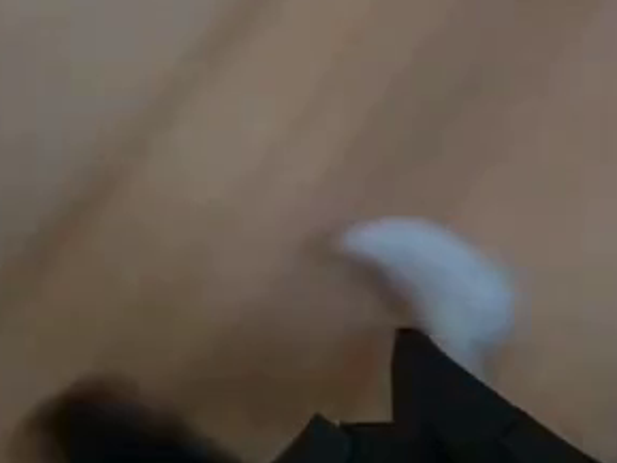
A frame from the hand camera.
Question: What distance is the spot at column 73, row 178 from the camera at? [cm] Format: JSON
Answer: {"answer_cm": 10.5}

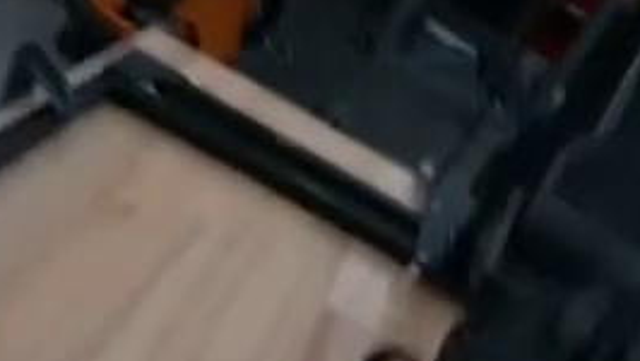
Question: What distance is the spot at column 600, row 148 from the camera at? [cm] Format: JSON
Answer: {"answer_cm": 34.5}

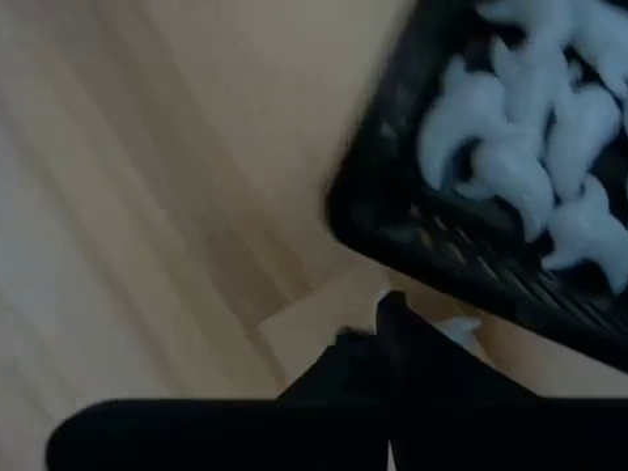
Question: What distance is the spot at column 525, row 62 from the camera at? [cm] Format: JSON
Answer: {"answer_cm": 10.4}

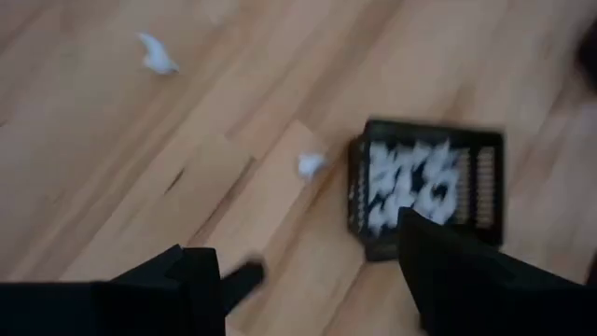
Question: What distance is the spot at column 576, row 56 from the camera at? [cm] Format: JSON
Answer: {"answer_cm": 42.2}

